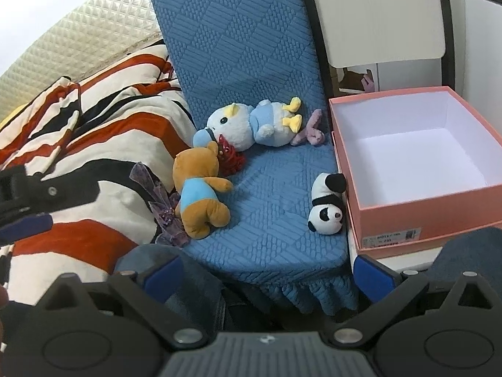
### 0.03 metres wide hole, the black-and-white plush panda pass or not
Format: JSON
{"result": false}

### longest dimension the black-and-white plush panda
Use metres. No need to be exact. Format: JSON
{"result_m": 0.10}

### depth from camera for the black-and-white plush panda
Use metres. No need to be exact. Format: JSON
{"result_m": 0.43}

